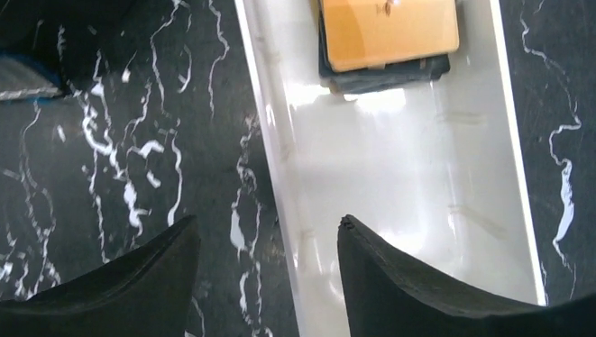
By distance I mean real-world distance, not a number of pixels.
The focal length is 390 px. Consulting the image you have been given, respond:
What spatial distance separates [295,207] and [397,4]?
127mm

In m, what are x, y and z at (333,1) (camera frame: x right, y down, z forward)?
(0.015, -0.072, 0.170)

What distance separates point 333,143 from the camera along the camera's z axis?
0.240m

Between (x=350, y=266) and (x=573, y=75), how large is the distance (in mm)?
194

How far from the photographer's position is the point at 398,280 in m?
0.086

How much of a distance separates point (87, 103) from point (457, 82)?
8.76 inches

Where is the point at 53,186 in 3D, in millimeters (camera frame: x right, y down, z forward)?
(-165, 13, 252)

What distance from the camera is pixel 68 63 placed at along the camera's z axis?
0.241 m

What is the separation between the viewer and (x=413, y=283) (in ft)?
0.278

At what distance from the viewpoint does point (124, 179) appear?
250mm

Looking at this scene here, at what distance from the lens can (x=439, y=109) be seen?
0.236 metres

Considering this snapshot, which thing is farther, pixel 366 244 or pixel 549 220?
pixel 549 220

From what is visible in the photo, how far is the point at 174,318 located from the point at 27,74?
186 millimetres

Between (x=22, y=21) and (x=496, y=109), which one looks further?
(x=496, y=109)

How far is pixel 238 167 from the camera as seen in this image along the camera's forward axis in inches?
9.66

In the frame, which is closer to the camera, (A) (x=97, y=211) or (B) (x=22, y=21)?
(B) (x=22, y=21)

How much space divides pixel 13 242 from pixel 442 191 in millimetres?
290

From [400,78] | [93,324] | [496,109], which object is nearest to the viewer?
[93,324]

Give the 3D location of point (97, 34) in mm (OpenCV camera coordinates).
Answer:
(-126, -84, 238)

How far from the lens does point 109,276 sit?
3.34 inches

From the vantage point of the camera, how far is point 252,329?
0.850ft

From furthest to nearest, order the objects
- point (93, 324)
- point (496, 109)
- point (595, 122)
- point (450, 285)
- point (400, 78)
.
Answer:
point (595, 122) > point (400, 78) > point (496, 109) > point (450, 285) > point (93, 324)

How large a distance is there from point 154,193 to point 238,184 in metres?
0.056
